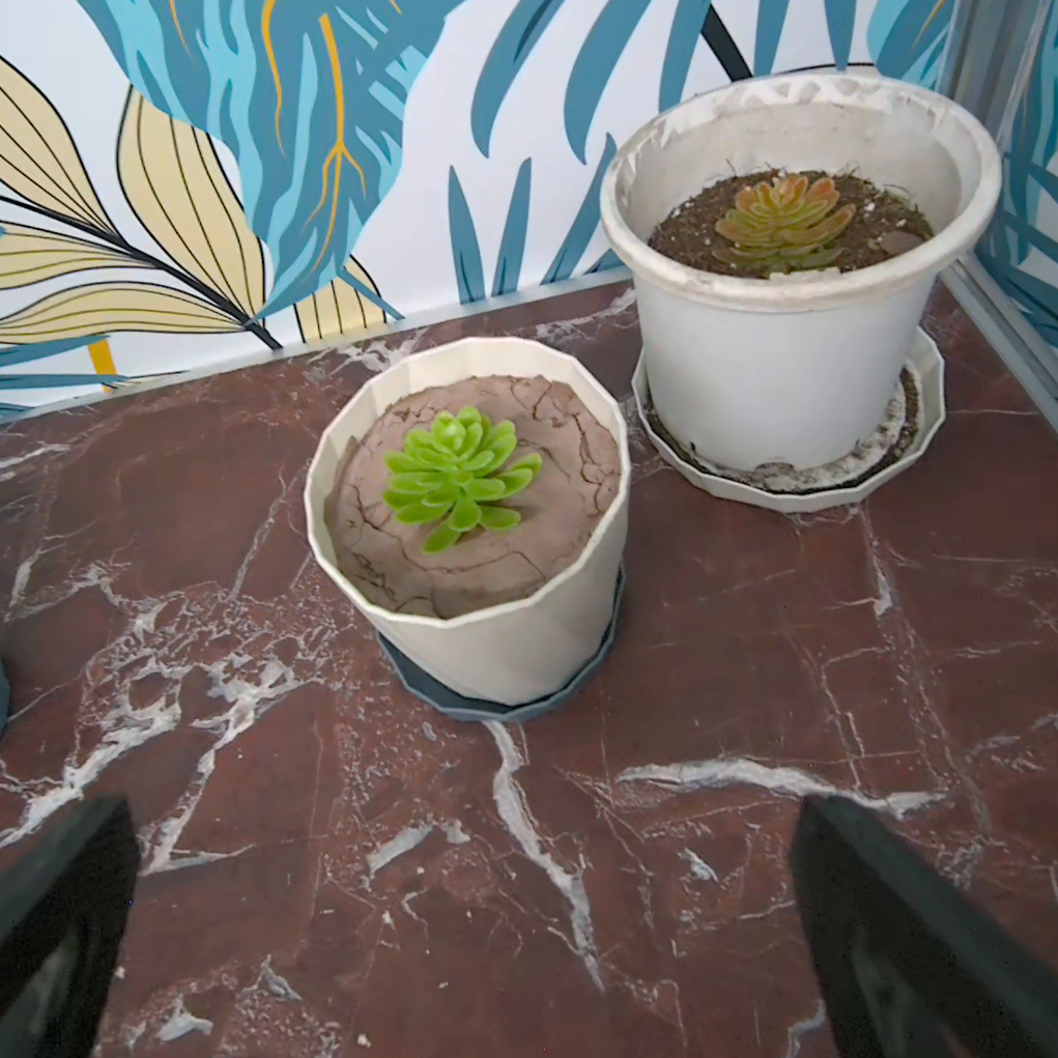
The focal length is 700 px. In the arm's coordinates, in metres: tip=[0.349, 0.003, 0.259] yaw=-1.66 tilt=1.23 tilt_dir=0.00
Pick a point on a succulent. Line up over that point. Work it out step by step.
Succulent: at (452, 480)
Spot straight below the gripper: (620, 1032)
Error right in the image ≈ -0.034 m
Error up in the image ≈ 0.160 m
Image right, in the arm's axes = (cos(yaw), sin(yaw)) = (cos(-1.66), sin(-1.66)) = (-0.089, -0.996)
Image up, in the arm's axes = (-sin(yaw), cos(yaw)) = (0.996, -0.089)
Move = error right × image right + error up × image up = -0.034 × (-0.089, -0.996) + 0.160 × (0.996, -0.089) = (0.162, 0.020) m
New position = tip + move = (0.349, 0.003) + (0.162, 0.020) = (0.511, 0.023) m
Distance to move = √(0.162² + 0.020²) = 0.163 m
Lined up before the move (within 0.02 m)? 0.163 ≥ 0.02, so no
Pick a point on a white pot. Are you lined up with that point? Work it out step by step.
White pot: at (777, 359)
Spot straight below the gripper: (620, 1032)
Error right in the image ≈ 0.113 m
Error up in the image ≈ 0.215 m
Image right, in the arm's axes = (cos(yaw), sin(yaw)) = (cos(-1.66), sin(-1.66)) = (-0.089, -0.996)
Image up, in the arm's axes = (-sin(yaw), cos(yaw)) = (0.996, -0.089)
Move = error right × image right + error up × image up = 0.113 × (-0.089, -0.996) + 0.215 × (0.996, -0.089) = (0.204, -0.132) m
New position = tip + move = (0.349, 0.003) + (0.204, -0.132) = (0.553, -0.129) m
Distance to move = √(0.204² + (-0.132)²) = 0.243 m
Lined up (within 0.02 m)? 0.243 ≥ 0.02, so no
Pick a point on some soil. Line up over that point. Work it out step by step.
Soil: at (887, 221)
Spot straight below the gripper: (620, 1032)
Error right in the image ≈ 0.185 m
Error up in the image ≈ 0.285 m
Image right, in the arm's axes = (cos(yaw), sin(yaw)) = (cos(-1.66), sin(-1.66)) = (-0.089, -0.996)
Image up, in the arm's axes = (-sin(yaw), cos(yaw)) = (0.996, -0.089)
Move = error right × image right + error up × image up = 0.185 × (-0.089, -0.996) + 0.285 × (0.996, -0.089) = (0.267, -0.210) m
New position = tip + move = (0.349, 0.003) + (0.267, -0.210) = (0.616, -0.207) m
Distance to move = √(0.267² + (-0.210)²) = 0.340 m
Lined up before the move (within 0.02 m)? 0.340 ≥ 0.02, so no
